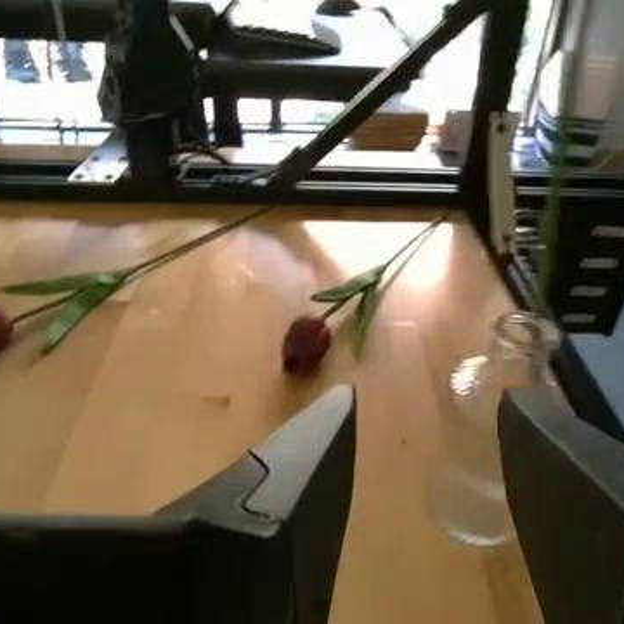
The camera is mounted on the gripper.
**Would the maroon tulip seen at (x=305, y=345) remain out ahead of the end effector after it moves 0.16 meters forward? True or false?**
true

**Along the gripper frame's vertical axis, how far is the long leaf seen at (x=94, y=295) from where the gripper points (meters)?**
0.085 down

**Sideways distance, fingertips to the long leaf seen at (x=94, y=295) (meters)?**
0.240 left

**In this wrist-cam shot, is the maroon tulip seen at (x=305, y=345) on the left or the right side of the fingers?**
left

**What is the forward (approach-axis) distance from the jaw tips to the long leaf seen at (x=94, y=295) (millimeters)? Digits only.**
343

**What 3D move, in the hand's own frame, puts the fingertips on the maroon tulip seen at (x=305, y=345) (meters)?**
0.057 left, 0.100 down, 0.273 forward

